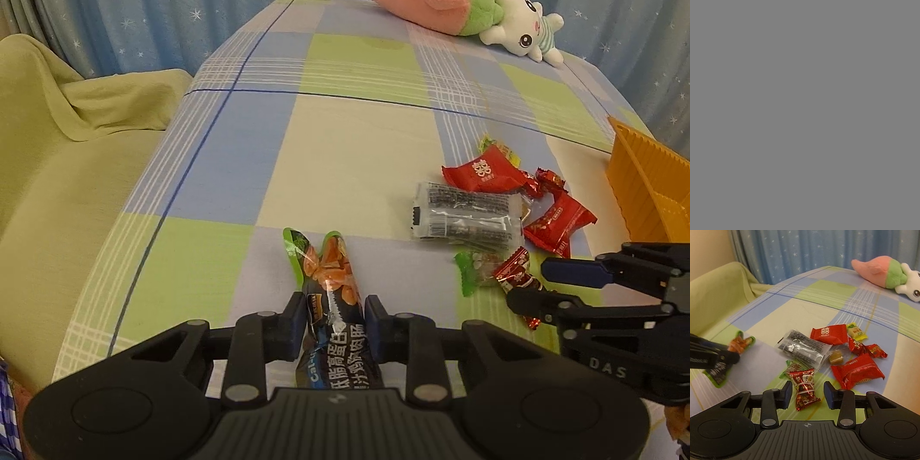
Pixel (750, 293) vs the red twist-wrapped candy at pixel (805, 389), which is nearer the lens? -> The red twist-wrapped candy at pixel (805, 389), it seems.
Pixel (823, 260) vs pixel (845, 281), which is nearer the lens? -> Pixel (845, 281), it seems.
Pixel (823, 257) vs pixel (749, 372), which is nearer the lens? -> Pixel (749, 372), it seems.
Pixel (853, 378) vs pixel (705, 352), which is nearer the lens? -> Pixel (705, 352), it seems.
